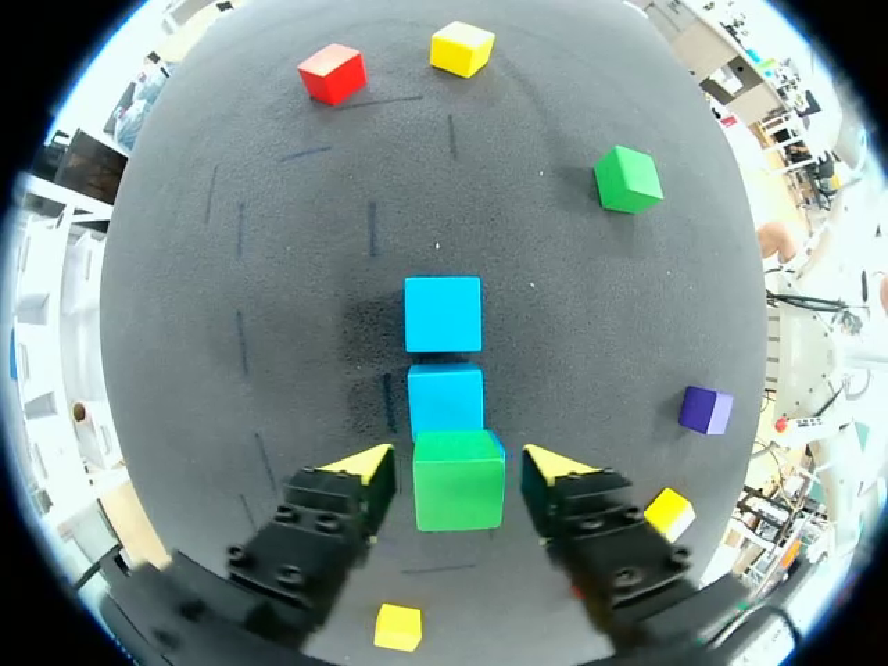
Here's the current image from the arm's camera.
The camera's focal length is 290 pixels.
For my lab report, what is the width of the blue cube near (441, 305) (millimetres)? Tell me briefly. 29 millimetres wide.
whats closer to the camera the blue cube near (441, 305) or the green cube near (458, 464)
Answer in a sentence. The green cube is nearer the lens.
